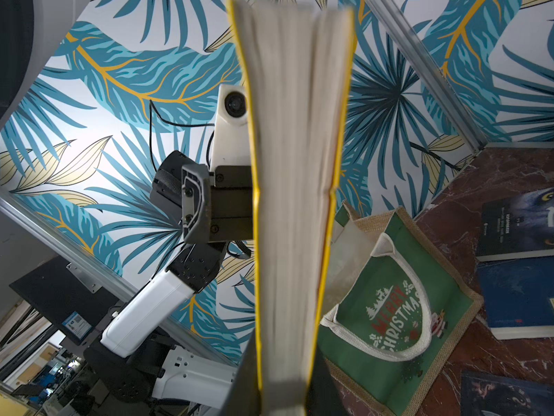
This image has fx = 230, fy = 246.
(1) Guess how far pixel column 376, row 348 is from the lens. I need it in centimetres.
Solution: About 33.6 centimeters.
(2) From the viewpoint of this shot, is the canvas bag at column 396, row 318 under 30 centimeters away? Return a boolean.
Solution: False
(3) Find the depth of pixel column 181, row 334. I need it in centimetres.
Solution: About 75.0 centimeters.
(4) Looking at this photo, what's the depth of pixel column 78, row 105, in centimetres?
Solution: About 58.1 centimeters.
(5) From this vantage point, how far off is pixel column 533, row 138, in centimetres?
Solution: About 54.3 centimeters.
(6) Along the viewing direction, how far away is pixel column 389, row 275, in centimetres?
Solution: About 36.1 centimeters.
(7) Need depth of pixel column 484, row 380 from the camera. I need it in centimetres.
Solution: About 33.4 centimeters.
